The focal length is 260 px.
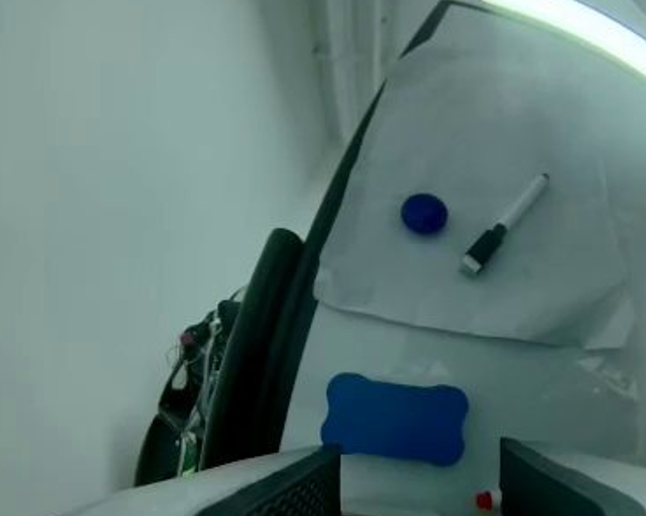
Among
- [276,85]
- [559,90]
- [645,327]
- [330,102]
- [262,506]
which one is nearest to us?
[262,506]

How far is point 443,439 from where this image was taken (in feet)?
0.322

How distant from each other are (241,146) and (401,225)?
72.99 inches

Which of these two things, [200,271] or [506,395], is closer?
[506,395]

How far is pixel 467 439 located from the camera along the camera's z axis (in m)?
0.102

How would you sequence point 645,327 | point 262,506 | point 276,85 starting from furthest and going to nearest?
point 276,85, point 645,327, point 262,506

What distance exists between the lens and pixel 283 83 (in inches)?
81.15

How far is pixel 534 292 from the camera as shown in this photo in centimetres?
12.4

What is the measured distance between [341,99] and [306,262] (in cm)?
280.6

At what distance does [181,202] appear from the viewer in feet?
4.652

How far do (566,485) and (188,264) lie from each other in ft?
5.337

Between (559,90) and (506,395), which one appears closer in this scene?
(506,395)

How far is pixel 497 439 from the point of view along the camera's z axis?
98 mm

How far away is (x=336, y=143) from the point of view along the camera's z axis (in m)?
2.989

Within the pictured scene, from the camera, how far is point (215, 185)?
1.618 m

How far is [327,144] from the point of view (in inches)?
112.28

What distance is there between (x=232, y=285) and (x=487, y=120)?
5.705 ft

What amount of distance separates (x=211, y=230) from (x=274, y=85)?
1.197 meters

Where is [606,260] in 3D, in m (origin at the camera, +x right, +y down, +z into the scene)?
(0.190, -0.009, 0.117)

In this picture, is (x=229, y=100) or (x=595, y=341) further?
(x=229, y=100)

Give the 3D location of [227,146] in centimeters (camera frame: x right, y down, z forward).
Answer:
(-59.5, -67.5, 167.3)

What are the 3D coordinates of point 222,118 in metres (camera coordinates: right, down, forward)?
(-0.621, -0.821, 1.598)

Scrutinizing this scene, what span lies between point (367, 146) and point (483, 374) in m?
0.178
